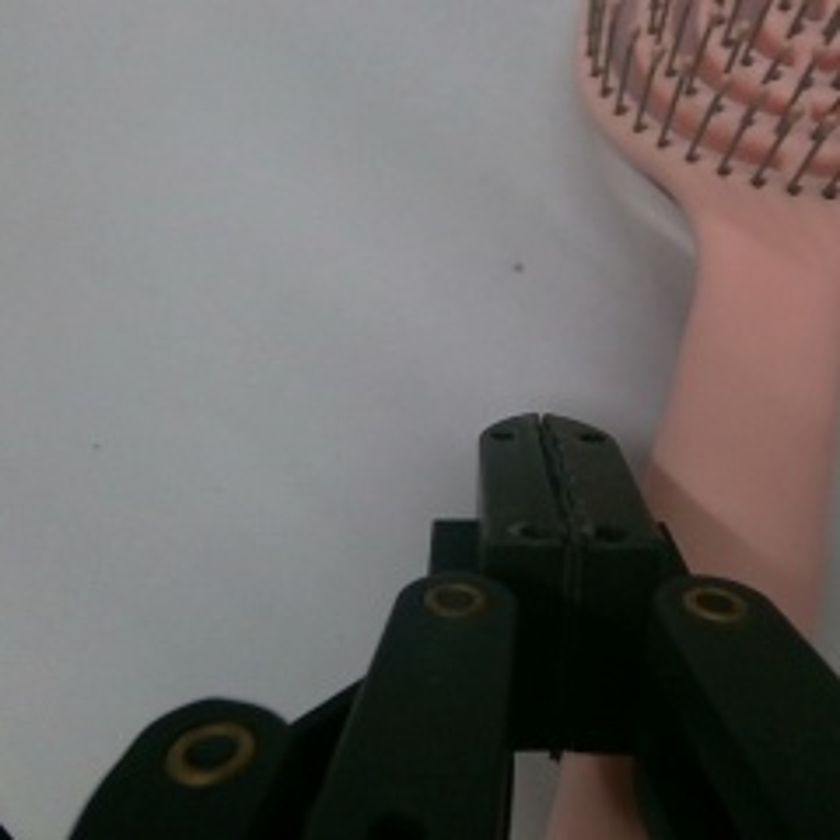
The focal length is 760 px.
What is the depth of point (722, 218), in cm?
11.4
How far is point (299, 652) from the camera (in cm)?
11.8
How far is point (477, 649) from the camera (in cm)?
6.2
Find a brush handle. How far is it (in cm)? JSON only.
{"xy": [747, 442], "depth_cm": 8.9}
